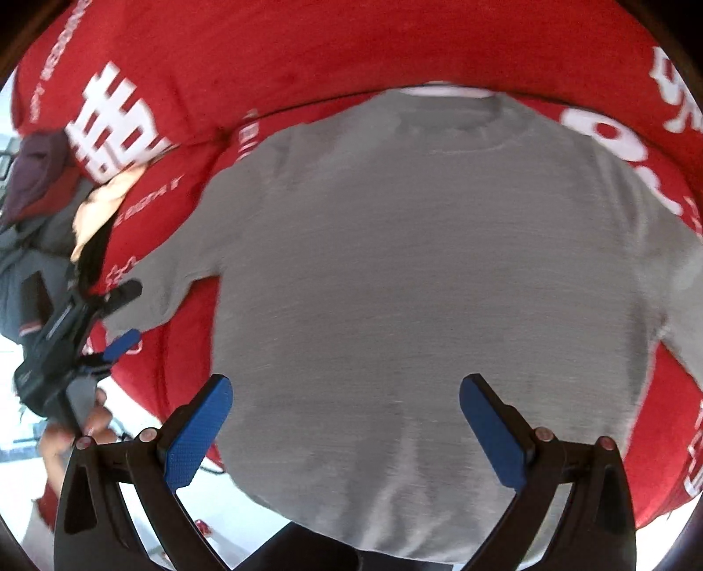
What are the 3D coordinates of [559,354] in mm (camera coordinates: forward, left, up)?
(145, -155, -43)

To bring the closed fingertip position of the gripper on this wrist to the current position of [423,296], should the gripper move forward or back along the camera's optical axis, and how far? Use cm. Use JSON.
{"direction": "forward", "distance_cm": 6.1}

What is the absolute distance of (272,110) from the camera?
0.295m

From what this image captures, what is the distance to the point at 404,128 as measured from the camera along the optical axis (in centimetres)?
22.0

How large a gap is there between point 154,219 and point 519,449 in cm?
53.7

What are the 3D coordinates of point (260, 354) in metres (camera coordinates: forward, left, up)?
(0.232, 0.077, -0.053)

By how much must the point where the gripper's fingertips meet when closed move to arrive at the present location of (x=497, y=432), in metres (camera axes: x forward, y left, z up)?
(-0.058, -0.050, -0.010)

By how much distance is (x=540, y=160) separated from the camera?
0.168 metres

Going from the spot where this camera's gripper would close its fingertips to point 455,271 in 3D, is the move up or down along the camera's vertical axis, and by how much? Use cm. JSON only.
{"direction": "up", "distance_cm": 5.4}

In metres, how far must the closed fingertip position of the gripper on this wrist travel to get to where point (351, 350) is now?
0.074

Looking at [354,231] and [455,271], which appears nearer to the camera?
[455,271]

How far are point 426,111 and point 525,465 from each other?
28.7 cm

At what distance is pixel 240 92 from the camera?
0.821 feet

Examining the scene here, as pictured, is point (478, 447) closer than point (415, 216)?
Yes

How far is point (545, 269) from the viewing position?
159 mm

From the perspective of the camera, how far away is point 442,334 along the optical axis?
18.1cm

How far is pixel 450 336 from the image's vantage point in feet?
0.585

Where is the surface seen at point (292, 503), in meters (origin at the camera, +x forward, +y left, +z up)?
(0.209, 0.053, -0.210)

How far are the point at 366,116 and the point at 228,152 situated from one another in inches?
9.05

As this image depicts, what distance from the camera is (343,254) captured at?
21.8 cm

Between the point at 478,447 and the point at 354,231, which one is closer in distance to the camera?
the point at 478,447

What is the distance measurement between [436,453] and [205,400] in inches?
6.49

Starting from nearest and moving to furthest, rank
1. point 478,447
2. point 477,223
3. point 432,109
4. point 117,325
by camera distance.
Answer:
1. point 478,447
2. point 477,223
3. point 432,109
4. point 117,325

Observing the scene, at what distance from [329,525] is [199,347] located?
0.806 feet

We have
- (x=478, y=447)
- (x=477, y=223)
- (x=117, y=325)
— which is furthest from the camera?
(x=117, y=325)

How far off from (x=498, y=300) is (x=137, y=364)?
0.518 metres

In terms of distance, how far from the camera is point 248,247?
25.2 cm
